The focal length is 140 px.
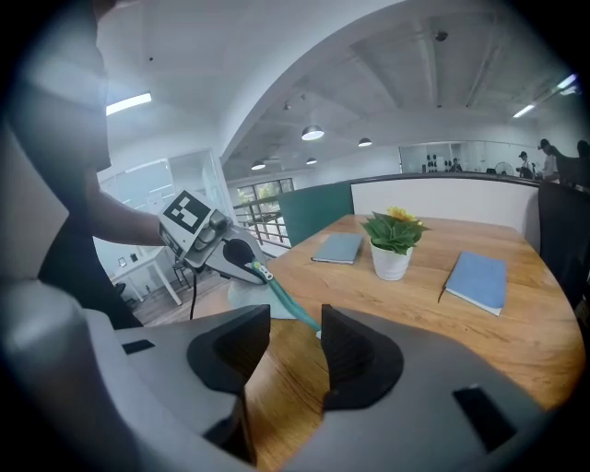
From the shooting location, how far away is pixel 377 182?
28.07 inches

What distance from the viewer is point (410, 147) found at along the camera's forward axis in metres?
3.916

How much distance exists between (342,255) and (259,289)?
0.315 meters

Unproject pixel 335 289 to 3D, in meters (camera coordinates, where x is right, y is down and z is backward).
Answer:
(0.101, 0.135, -0.343)

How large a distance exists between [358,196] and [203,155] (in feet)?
10.762

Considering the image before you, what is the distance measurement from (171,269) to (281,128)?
14.771 feet

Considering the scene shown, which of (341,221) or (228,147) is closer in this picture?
(341,221)

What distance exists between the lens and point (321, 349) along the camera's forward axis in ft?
0.670

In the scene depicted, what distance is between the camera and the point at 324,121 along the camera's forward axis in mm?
3646

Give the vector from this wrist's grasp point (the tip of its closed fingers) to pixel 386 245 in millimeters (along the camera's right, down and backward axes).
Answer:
(205, -34, -168)

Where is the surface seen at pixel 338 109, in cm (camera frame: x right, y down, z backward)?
(122.6, -368.1, -309.9)

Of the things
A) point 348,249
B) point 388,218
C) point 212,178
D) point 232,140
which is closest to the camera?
point 388,218

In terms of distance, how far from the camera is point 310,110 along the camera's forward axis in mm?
2981

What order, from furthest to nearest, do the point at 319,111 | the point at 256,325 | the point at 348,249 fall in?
the point at 319,111
the point at 348,249
the point at 256,325

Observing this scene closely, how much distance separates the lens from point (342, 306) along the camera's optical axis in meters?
0.284

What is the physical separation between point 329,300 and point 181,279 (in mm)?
2901

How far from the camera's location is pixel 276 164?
4.881 metres

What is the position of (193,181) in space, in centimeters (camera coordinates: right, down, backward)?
(-250.8, -135.7, -281.6)

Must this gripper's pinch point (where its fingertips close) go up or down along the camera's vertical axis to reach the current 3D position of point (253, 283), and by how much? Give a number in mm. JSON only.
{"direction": "down", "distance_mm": 22}

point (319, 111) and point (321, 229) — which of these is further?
point (319, 111)

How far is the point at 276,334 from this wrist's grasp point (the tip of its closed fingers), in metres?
0.214

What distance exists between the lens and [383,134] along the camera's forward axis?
12.785ft

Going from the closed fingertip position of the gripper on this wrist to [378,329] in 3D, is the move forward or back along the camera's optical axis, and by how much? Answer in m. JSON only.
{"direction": "back", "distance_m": 0.050}

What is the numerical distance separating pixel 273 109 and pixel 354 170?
152.17 inches

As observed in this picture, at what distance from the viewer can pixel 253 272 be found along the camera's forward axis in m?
0.221

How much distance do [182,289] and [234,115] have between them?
2.931 metres
